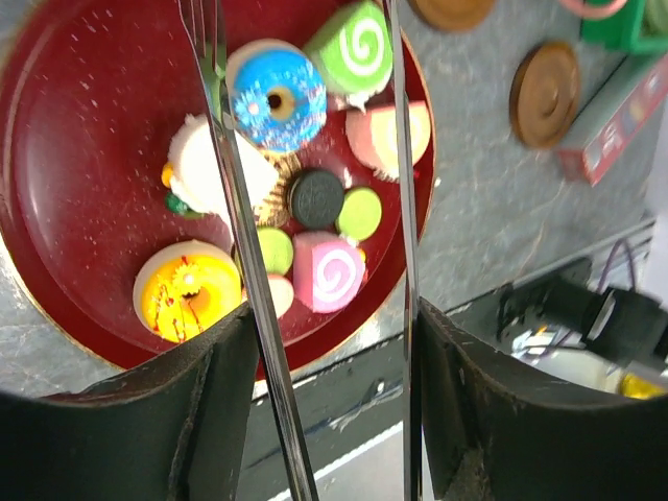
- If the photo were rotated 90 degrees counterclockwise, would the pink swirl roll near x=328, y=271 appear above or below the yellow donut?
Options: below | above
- above
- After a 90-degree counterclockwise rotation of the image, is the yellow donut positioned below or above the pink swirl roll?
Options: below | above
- below
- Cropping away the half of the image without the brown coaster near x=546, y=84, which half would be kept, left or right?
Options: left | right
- right
